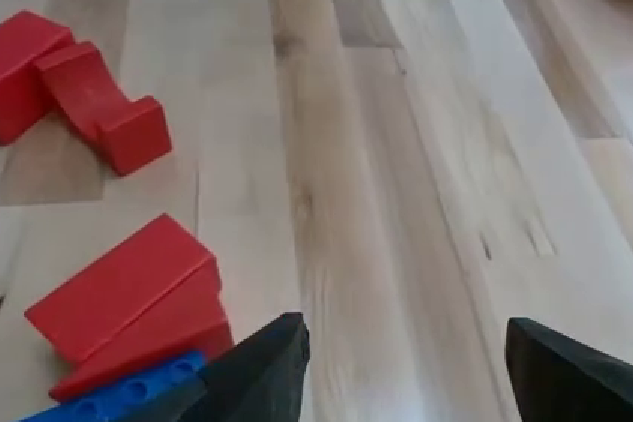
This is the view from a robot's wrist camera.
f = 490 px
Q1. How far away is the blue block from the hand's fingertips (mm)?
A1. 120 mm

